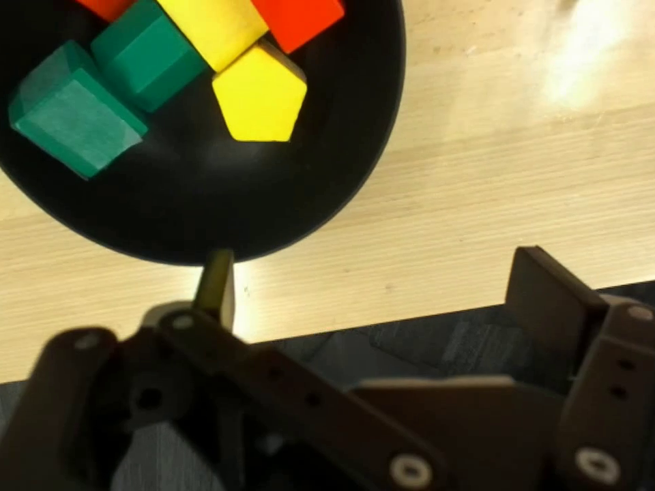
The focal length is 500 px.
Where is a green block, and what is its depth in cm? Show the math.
Location: (78, 130)
Opposite edges: (37, 146), (107, 89)
Span in the image = √((107 - 37)² + (146 - 89)²) = 90 px
True span ≈ 3.9 cm
Depth = focal length · true span / span in the image = 500 · 3.9 / 90 = 21.7 cm
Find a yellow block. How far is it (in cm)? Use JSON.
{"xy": [211, 27], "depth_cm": 21.0}
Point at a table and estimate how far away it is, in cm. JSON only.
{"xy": [437, 262], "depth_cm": 31.4}
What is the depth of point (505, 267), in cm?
31.7
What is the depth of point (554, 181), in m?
0.286
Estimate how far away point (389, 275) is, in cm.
31.9
